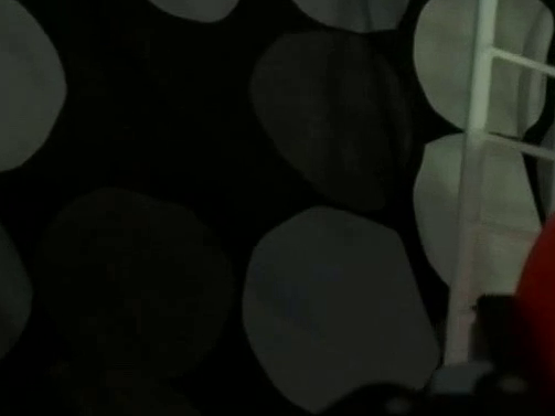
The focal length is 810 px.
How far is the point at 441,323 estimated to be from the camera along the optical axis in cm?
37.9

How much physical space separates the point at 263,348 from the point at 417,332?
0.077 m

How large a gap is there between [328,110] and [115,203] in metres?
0.106

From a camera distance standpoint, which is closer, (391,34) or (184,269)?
(184,269)

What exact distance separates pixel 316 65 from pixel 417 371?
149 millimetres

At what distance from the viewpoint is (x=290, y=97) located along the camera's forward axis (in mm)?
370

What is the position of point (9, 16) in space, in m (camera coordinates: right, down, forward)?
(-0.101, -0.073, 0.329)

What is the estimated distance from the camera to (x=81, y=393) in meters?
0.317

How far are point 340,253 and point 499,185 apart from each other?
0.094m

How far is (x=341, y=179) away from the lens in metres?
0.372

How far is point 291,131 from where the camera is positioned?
1.206ft

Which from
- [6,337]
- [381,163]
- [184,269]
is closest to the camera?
[6,337]

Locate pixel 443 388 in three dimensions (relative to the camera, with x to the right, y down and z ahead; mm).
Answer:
(27, 29, 128)

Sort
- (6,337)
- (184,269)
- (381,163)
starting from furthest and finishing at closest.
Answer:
1. (381,163)
2. (184,269)
3. (6,337)

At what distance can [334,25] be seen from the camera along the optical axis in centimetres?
38.4

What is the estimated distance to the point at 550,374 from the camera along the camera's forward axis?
0.127 m

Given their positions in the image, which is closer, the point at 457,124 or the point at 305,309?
the point at 305,309

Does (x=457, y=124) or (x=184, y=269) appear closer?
(x=184, y=269)

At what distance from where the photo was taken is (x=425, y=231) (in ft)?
1.258

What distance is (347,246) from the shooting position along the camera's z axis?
0.368 m

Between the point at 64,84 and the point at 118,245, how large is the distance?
67 mm

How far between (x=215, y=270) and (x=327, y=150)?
7.7 cm

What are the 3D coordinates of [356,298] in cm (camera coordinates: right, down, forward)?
(3.6, 4.1, 36.5)
